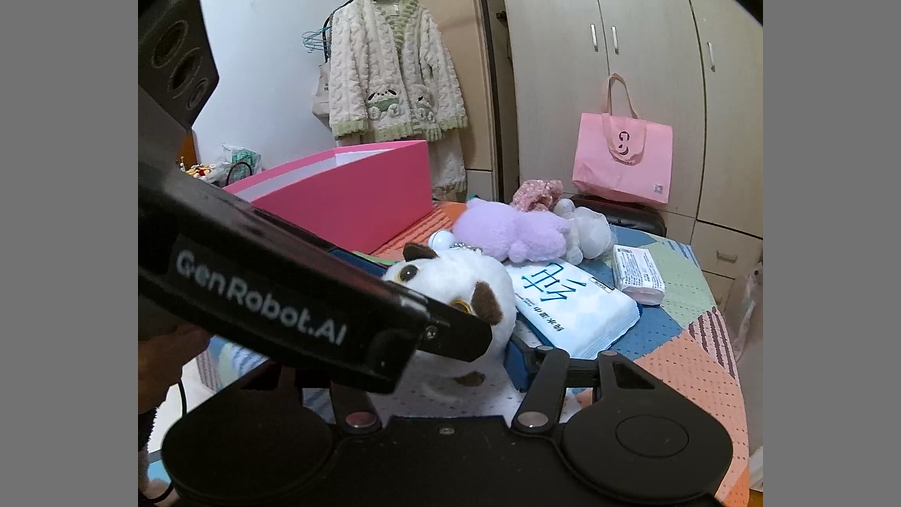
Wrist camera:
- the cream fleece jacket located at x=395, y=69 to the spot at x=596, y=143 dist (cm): 72.4
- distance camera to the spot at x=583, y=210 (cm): 26.1
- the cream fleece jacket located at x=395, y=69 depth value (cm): 84.2
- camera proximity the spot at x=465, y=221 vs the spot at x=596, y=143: spot at x=465, y=221
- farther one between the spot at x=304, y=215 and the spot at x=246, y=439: spot at x=304, y=215
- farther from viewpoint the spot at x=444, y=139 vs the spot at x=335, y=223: spot at x=444, y=139
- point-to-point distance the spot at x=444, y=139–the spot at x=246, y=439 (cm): 126.5
